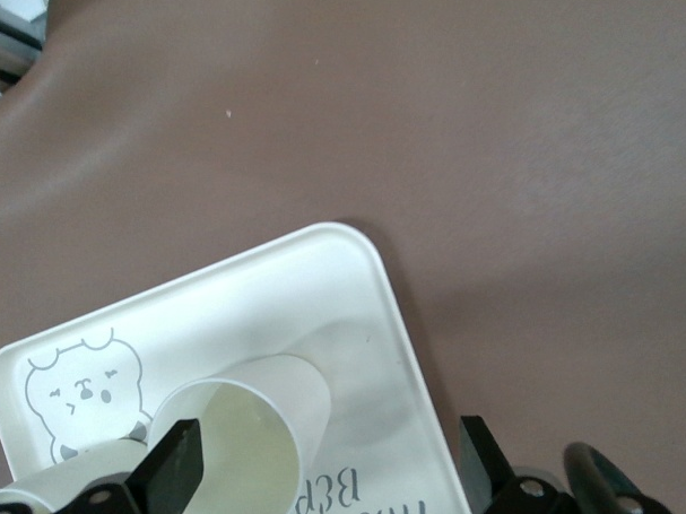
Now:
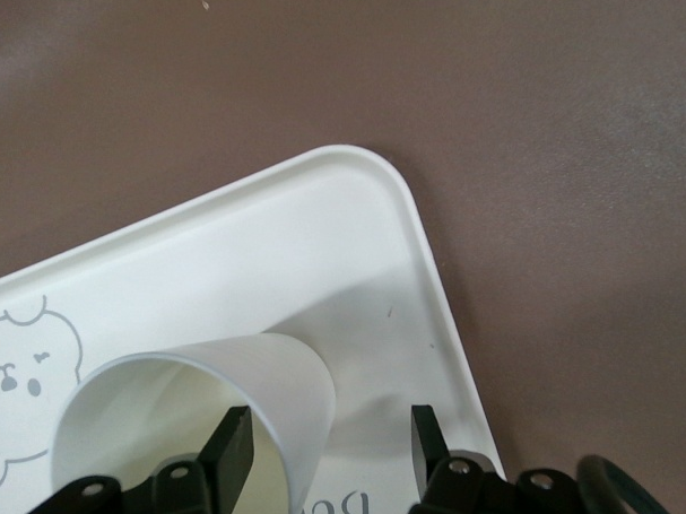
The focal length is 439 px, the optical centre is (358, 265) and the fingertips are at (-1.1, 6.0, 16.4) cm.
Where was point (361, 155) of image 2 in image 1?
[343, 229]
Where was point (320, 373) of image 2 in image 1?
[319, 383]
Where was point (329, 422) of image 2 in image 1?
[327, 418]
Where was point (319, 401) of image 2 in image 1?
[319, 403]
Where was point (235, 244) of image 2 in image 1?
[253, 291]
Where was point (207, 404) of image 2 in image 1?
[240, 406]
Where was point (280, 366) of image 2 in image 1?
[290, 381]
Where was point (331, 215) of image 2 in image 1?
[323, 270]
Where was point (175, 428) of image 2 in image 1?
[219, 425]
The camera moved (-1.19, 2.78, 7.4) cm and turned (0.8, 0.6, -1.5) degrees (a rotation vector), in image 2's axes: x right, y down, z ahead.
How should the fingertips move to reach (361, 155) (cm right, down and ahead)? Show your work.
Match in image 1: (343, 229)
Lens distortion: small
Corrected for the turn = (343, 229) rotated by (-0.8, -0.6, 1.5) degrees = (339, 235)
Shift in y = 235 - 155 = 80 px
Pixels from centre = 235 - 265 = -30 px
Depth = (focal length · move down - pixels from centre · move ahead) / shift = (439 · 2.78 - (-30) · 7.4) / 80 = (1220.42 - (-222)) / 80 = 1442.42 / 80 = 18.0 cm
Right of the camera = (x - centre x) · depth / focal length = (361 - 358) · 18.0 / 439 = 0.1 cm
Down from the camera = (y - centre y) · depth / focal length = (155 - 265) · 18.0 / 439 = -4.5 cm
Offset = (right, down, depth) - fingertips = (0.1, -4.5, 18.0) - (-1.1, 6.0, 16.4) = (1.2, -10.5, 1.6) cm
Is that point where the fingertips would close? no
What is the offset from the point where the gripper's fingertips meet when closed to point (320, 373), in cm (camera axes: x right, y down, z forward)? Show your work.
Match in image 1: (319, 383)
Lens distortion: small
Corrected for the turn = (319, 383) rotated by (-0.8, -0.6, 1.5) degrees = (311, 389)
Shift in y = 389 - 373 = 16 px
Pixels from centre = 389 - 265 = 124 px
Depth = (focal length · move down - pixels from centre · move ahead) / shift = (439 · 2.78 - 124 · 7.4) / 16 = (1220.42 - 917.6) / 16 = 302.82 / 16 = 18.9 cm
Right of the camera = (x - centre x) · depth / focal length = (320 - 358) · 18.9 / 439 = -1.6 cm
Down from the camera = (y - centre y) · depth / focal length = (373 - 265) · 18.9 / 439 = 4.6 cm
Offset = (right, down, depth) - fingertips = (-1.6, 4.6, 18.9) - (-1.1, 6.0, 16.4) = (-0.5, -1.4, 2.5) cm
Is that point where the fingertips would close? no
